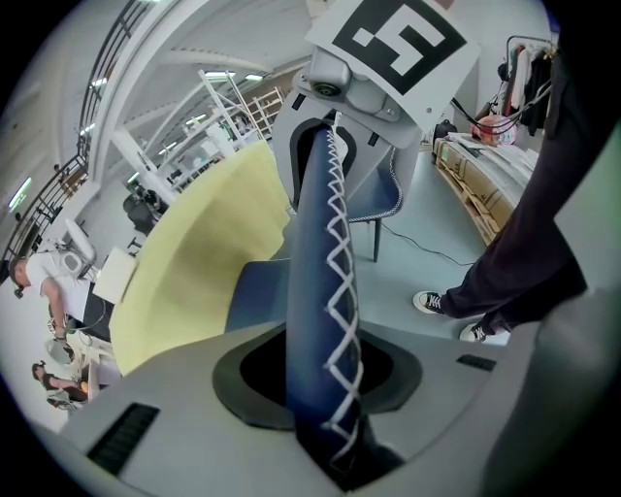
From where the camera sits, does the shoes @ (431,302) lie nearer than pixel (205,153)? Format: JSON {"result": true}
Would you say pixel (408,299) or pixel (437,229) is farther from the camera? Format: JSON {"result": "pixel (437,229)"}
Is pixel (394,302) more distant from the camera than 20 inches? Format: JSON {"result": true}
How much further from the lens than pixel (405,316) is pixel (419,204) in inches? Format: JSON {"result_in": 13.5}
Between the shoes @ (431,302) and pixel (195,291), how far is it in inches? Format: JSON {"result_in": 41.1}
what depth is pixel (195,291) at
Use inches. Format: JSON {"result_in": 12.3}
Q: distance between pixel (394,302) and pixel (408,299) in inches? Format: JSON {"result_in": 3.4}
